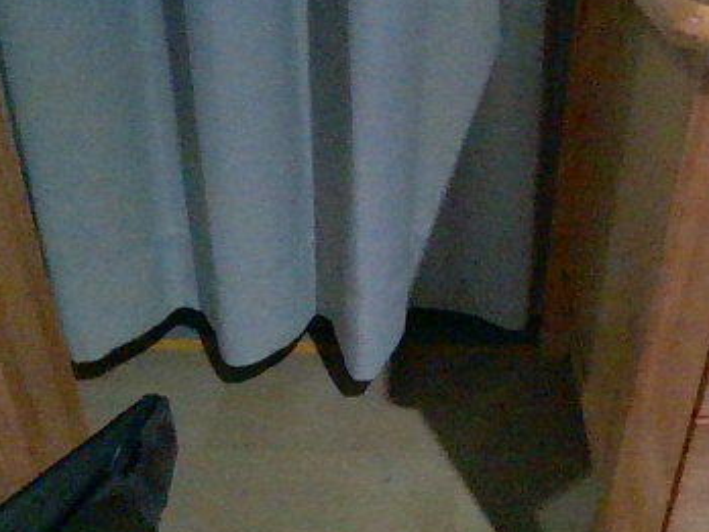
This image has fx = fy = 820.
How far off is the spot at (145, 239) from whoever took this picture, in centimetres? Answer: 85.1 cm.
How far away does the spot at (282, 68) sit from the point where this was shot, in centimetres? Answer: 71.3 cm.
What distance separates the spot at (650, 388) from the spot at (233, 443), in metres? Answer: 0.486 m.
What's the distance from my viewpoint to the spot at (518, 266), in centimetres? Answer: 85.1 cm.
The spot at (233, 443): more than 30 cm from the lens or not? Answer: Yes.
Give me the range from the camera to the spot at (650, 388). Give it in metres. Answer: 0.446 m.
